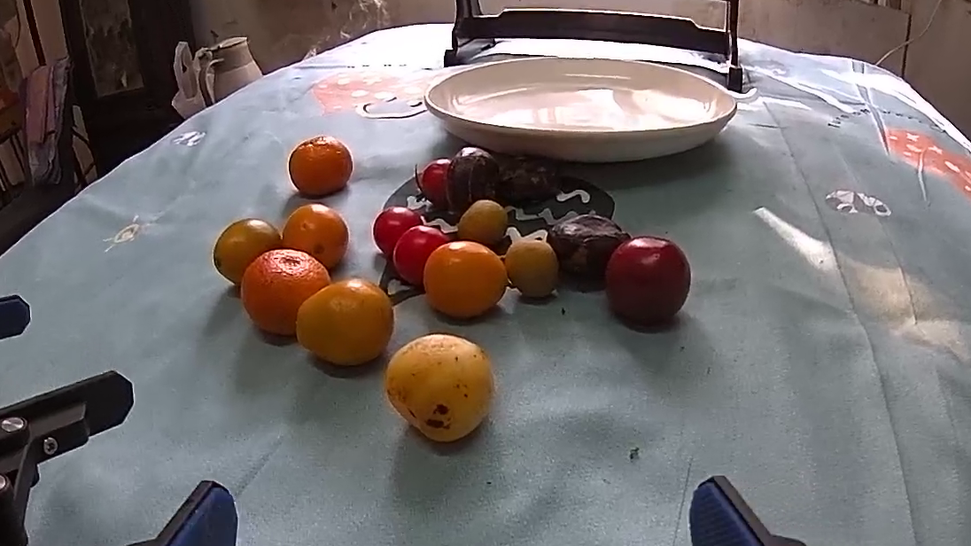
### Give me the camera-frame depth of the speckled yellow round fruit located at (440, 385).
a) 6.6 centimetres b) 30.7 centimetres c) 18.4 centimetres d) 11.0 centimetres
c

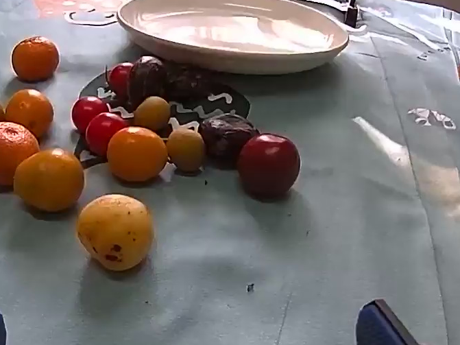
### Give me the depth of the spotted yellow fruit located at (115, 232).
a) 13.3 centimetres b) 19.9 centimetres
b

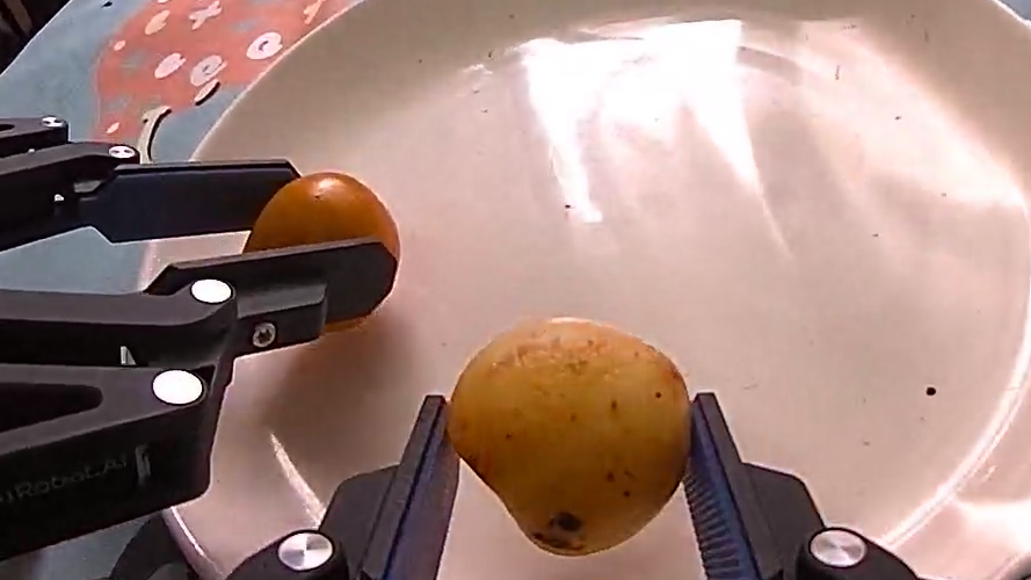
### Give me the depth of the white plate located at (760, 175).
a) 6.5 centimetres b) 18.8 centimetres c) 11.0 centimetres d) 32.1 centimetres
b

